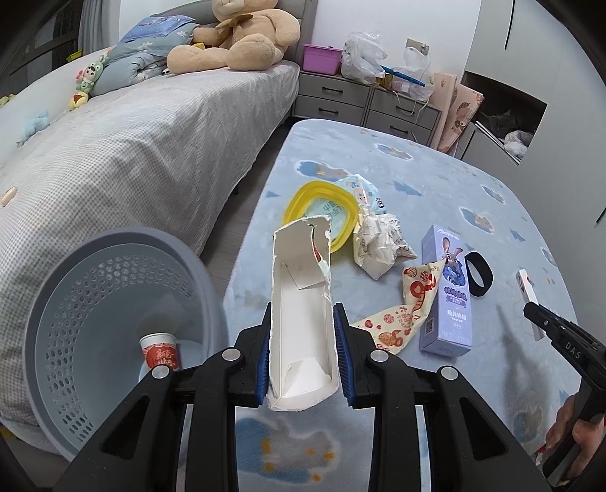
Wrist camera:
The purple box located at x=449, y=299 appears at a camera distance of 19 cm.
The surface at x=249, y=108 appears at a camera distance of 69 cm.
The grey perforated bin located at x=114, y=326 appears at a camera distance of 26 cm.
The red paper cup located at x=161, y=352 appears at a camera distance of 31 cm.
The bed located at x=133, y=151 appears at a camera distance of 30 cm.
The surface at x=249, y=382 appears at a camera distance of 7 cm.
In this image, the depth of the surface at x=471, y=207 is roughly 36 cm.
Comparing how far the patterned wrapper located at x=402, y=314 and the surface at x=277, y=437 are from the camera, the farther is the patterned wrapper located at x=402, y=314.
